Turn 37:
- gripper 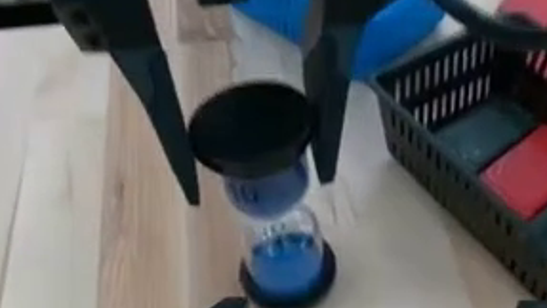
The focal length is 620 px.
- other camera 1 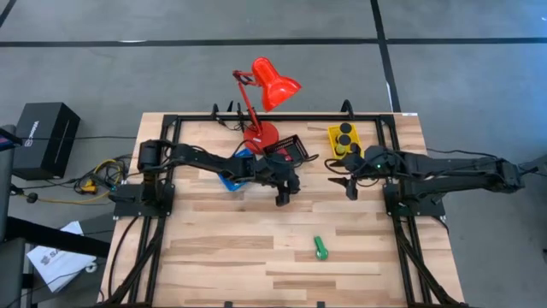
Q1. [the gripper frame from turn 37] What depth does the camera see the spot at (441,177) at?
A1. Roughly 11.8 inches from the viewpoint.

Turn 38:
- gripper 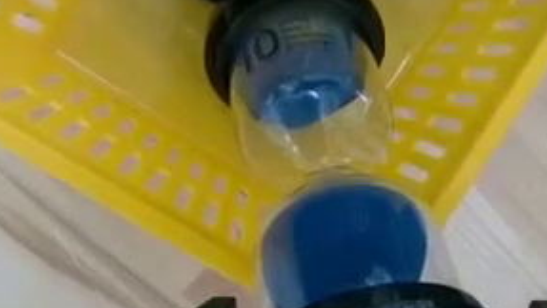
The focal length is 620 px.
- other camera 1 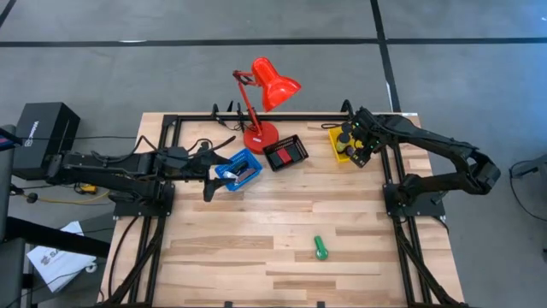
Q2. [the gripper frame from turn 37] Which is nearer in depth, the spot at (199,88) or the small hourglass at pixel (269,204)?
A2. The small hourglass at pixel (269,204) sits closer.

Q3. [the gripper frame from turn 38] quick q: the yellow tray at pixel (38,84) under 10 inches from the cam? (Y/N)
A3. Y

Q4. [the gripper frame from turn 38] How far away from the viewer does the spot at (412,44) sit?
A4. Looks like 7.3 inches.

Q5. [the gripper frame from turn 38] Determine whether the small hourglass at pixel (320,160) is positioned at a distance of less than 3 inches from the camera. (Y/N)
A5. N

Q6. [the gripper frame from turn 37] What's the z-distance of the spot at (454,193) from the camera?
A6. It's roughly 11.6 inches from the lens.

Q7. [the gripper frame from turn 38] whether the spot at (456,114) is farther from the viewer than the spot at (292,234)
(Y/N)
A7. Y

